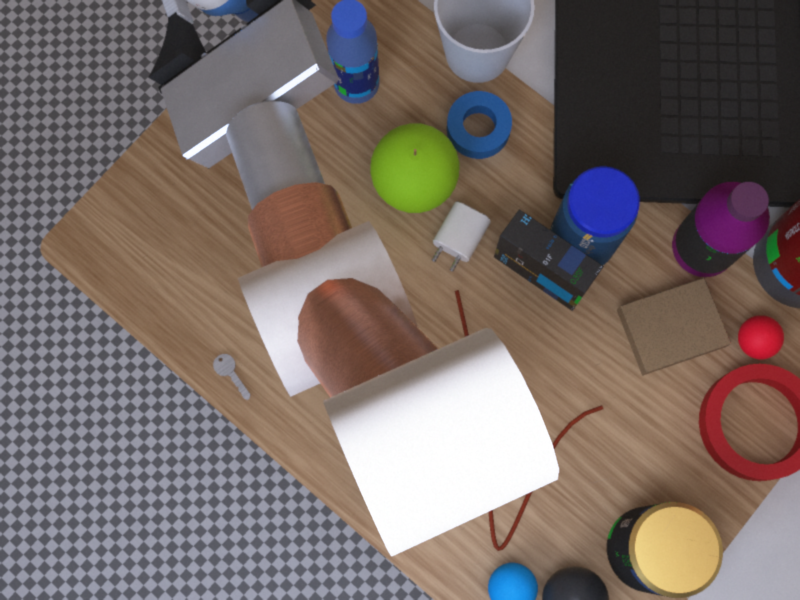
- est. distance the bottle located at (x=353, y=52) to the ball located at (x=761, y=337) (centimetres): 43.9
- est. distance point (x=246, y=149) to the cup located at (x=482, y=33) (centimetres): 46.9
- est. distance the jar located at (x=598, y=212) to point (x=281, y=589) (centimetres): 91.4
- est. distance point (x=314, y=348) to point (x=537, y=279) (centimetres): 45.1
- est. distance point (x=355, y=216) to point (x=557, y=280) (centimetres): 20.5
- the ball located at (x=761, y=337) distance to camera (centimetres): 97.4
